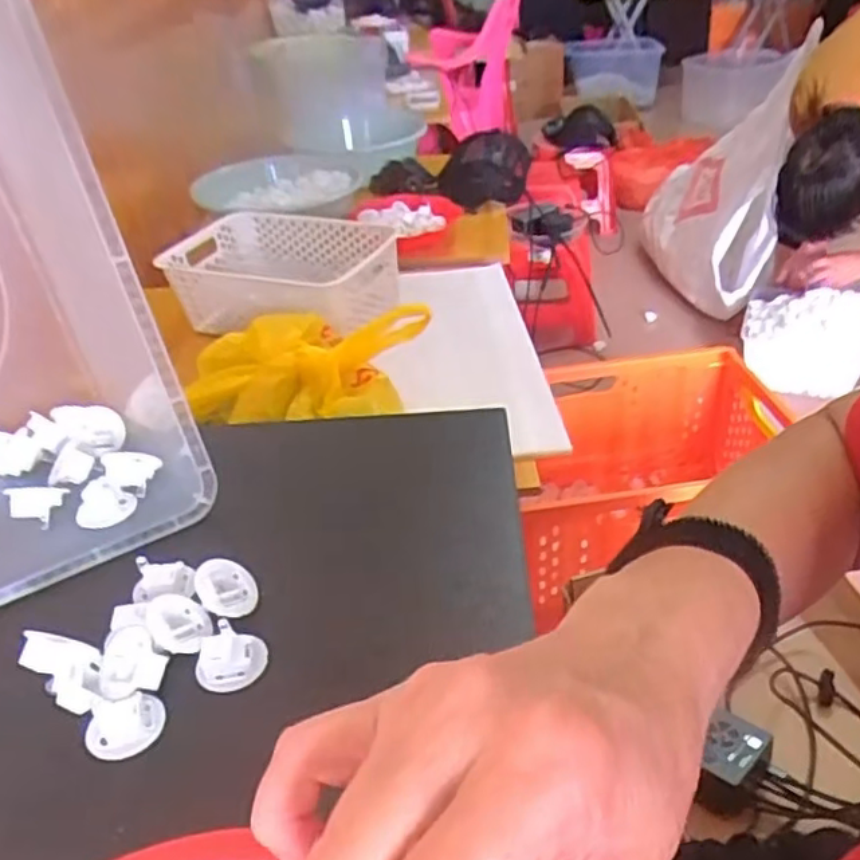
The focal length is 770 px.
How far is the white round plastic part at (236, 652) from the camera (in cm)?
36.5
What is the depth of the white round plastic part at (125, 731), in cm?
34.3
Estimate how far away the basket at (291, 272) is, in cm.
112.7
